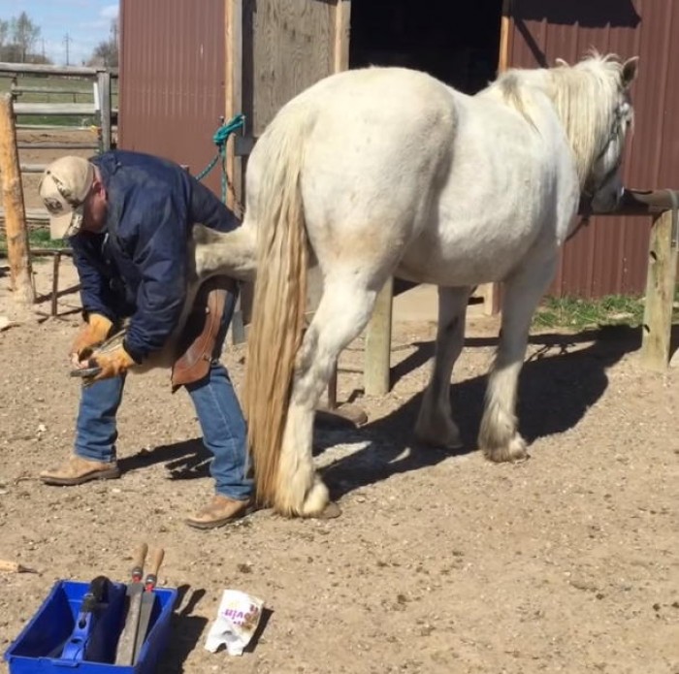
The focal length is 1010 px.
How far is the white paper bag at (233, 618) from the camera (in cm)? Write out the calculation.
Opposite edges: (238, 590), (213, 653)
True size ≈ 21.1 cm
Size in pixels = √((238 - 213)² + (653 - 590)²) = 68 px
Depth = focal length × true size / size in pixels = 1010 × 21.1 / 68 = 313.4 cm
